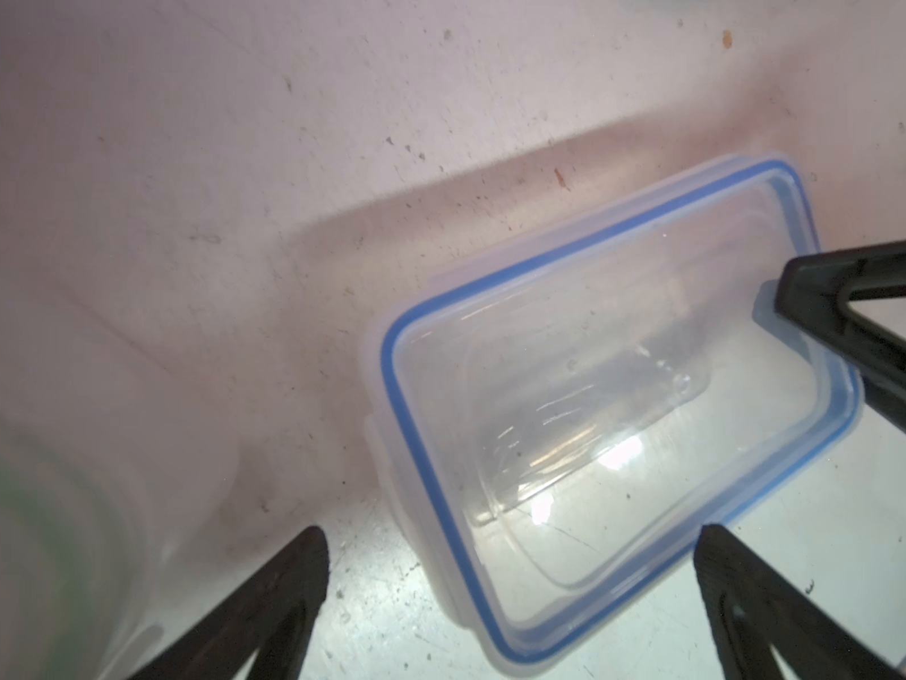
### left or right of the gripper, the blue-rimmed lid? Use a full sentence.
Relative to the gripper, the blue-rimmed lid is on the right.

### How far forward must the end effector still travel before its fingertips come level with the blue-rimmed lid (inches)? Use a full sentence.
The forward offset of the blue-rimmed lid from the gripper's fingertips along the tool axis is 2.6 inches.

